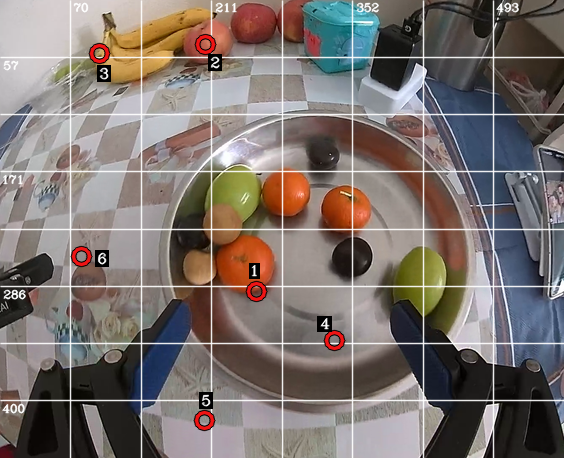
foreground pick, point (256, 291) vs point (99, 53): Point (256, 291).
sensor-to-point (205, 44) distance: 0.275 m.
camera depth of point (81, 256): 0.204 m.
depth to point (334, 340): 0.170 m.
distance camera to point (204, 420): 0.147 m.
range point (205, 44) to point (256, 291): 0.320 m.
